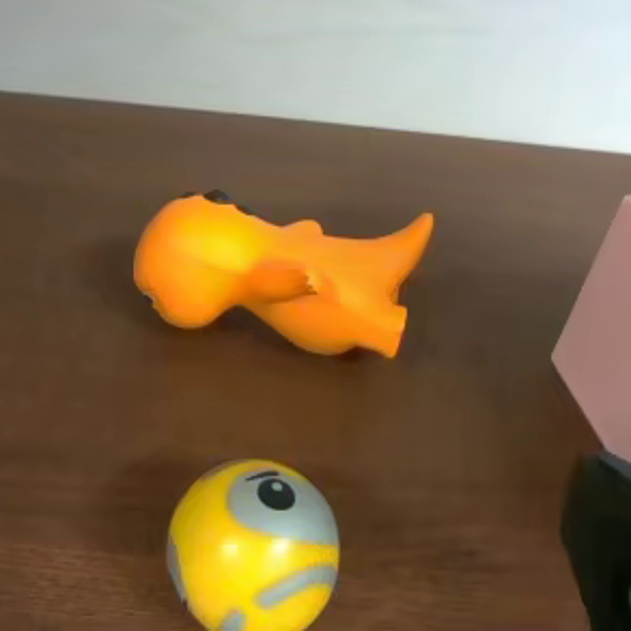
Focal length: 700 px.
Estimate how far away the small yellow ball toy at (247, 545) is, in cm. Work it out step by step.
True size ≈ 5.4 cm
Opposite edges: (169, 545), (337, 545)
Size in pixels = 337 - 169 = 168 px
Distance from the camera = focal length * true size / size in pixels = 700 * 5.4 / 168 = 22.5 cm
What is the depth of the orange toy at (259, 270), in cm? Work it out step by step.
True size ≈ 12.8 cm
Opposite edges: (137, 257), (398, 286)
Size in pixels = sqrt((398 - 137)^2 + (286 - 257)^2) = 263 px
Distance from the camera = focal length * true size / size in pixels = 700 * 12.8 / 263 = 34.1 cm
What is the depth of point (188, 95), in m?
0.61
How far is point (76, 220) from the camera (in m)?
0.45
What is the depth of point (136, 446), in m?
0.30
